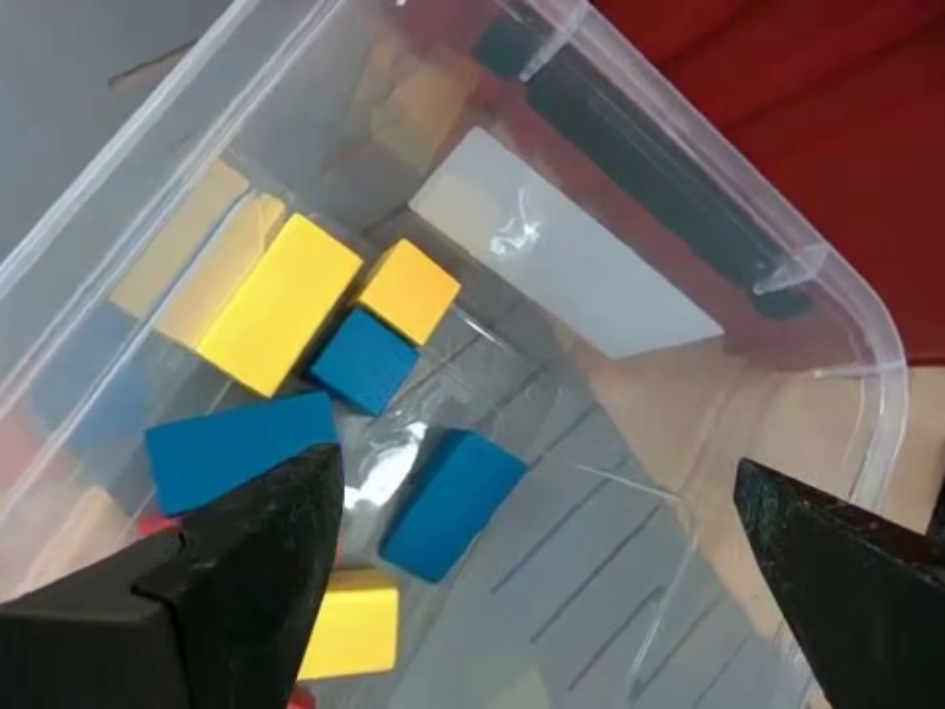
From what you can see on screen, is the small yellow cube near 412,288 up or down from the blue block near 473,473? up
Sideways direction to move the gripper away from the blue block near 473,473? right
How should the gripper move laterally to line up with the small blue cube near 367,357: to the right or to the left? left
Is the small yellow cube near 412,288 to the right of the gripper? Yes or no? no
Starting from the small blue cube near 367,357, which way in the image do you go to reach the blue block near 473,473: up or down? down
